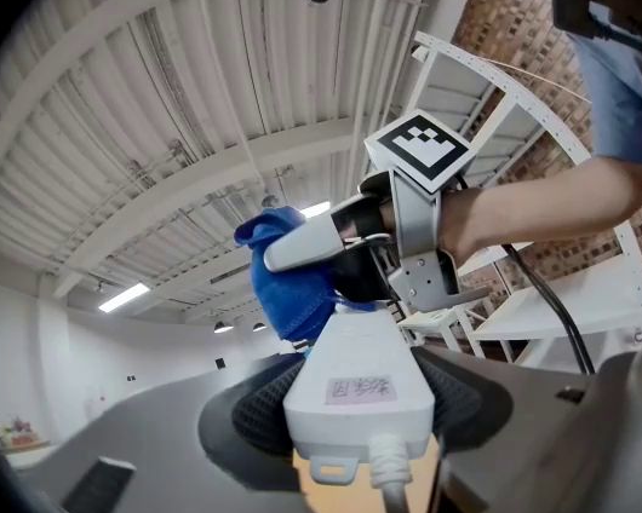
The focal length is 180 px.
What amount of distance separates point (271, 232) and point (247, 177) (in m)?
1.811

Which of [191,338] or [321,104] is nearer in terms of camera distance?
[321,104]

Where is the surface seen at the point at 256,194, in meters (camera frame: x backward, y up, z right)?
(-2.285, 0.798, -0.843)

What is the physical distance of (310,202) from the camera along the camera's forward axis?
2.784m

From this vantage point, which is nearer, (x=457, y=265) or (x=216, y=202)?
(x=457, y=265)

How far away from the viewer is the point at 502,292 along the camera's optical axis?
3.695 ft

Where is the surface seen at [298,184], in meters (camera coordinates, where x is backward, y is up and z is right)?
(-2.371, 0.957, -0.312)

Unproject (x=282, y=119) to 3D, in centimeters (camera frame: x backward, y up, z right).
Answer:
(-154.6, 131.7, -40.5)

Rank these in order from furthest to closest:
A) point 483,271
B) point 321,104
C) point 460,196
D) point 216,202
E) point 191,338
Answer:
1. point 191,338
2. point 216,202
3. point 321,104
4. point 483,271
5. point 460,196

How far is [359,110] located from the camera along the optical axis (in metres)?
1.444

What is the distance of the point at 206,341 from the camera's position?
4031 millimetres

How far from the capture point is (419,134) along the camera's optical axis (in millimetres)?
104

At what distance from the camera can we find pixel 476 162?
0.649 meters

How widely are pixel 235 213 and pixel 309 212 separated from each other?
1063 mm

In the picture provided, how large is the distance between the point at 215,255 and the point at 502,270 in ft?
12.531

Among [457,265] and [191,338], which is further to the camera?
[191,338]

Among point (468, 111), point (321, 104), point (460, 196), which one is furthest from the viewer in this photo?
point (321, 104)

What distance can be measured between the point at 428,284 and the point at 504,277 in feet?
5.507

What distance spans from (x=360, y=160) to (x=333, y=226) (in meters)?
2.432

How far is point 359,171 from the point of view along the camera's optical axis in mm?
2340

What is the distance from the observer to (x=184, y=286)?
2915 millimetres

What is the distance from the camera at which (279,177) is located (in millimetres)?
2133

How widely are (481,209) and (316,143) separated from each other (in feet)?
5.939
